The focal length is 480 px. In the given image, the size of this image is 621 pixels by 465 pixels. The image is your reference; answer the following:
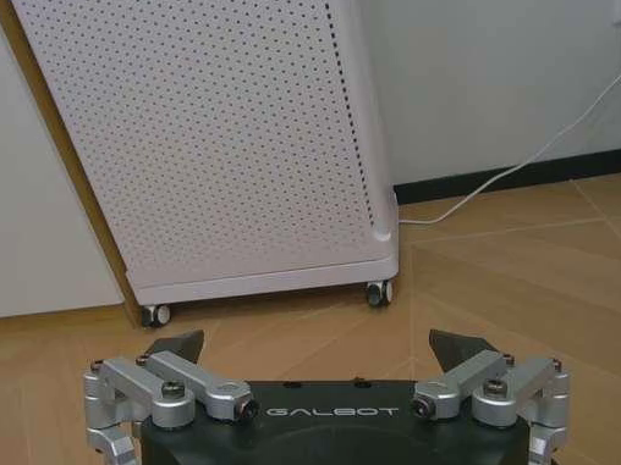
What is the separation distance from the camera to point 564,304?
819 mm

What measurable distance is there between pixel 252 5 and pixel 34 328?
3.077 feet

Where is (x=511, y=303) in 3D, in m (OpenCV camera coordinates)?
(0.352, 0.124, 0.855)

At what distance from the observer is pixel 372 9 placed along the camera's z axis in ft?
3.729

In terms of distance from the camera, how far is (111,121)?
857 millimetres

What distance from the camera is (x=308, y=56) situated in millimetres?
751

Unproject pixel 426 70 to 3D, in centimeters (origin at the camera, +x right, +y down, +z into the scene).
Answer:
(28.4, -40.1, 119.0)

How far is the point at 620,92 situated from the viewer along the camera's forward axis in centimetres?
113.8

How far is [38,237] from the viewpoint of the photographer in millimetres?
988

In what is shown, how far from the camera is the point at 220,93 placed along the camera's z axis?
80.0 cm

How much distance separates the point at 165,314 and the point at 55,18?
24.10 inches

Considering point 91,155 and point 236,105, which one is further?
point 91,155

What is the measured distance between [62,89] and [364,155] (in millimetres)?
553

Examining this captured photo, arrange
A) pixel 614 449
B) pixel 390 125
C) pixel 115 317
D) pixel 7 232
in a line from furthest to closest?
1. pixel 390 125
2. pixel 115 317
3. pixel 7 232
4. pixel 614 449

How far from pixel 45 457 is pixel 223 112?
0.636 m

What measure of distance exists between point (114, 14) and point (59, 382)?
0.708 m

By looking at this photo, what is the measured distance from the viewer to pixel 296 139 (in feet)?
2.669

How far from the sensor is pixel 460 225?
1161mm

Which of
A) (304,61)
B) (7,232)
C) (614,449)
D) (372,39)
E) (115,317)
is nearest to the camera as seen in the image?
(614,449)

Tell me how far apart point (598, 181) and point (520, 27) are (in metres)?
0.423

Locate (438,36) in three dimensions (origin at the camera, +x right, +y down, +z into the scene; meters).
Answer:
(0.304, -0.470, 1.151)

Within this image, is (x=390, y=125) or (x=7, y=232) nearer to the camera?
(x=7, y=232)

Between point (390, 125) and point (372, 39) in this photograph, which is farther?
point (390, 125)
